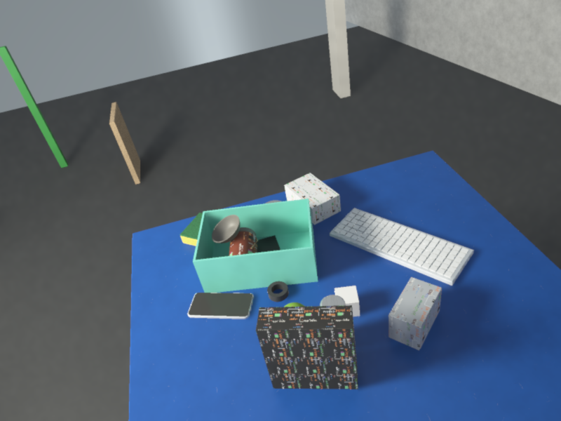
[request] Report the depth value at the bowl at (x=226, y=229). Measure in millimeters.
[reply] Approximately 1252 millimeters.
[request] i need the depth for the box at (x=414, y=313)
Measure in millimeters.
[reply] Around 956 millimeters.
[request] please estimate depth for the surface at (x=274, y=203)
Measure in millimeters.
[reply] It's 1260 millimeters away.
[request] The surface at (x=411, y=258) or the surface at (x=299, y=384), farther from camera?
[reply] The farther one is the surface at (x=411, y=258).
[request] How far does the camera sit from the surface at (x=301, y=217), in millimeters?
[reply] The depth is 1292 millimeters.
